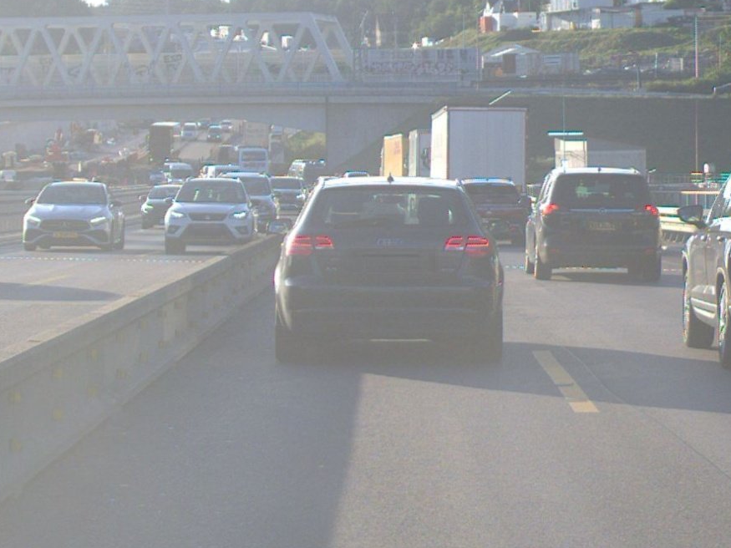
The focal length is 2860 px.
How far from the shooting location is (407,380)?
2008 cm

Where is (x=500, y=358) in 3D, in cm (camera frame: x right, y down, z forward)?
(98, 61, 2078)

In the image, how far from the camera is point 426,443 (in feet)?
50.6

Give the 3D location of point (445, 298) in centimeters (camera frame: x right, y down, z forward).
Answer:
(57, 17, 2018)

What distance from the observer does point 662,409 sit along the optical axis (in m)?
17.7

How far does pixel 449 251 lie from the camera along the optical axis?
20248 millimetres

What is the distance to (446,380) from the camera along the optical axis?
20.1m

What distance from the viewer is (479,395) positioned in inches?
741

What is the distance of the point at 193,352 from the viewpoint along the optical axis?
20.4 meters

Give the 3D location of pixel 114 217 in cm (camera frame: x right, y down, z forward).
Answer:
(-515, -115, 5879)

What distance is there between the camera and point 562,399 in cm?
1853

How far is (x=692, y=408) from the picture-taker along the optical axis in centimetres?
1786
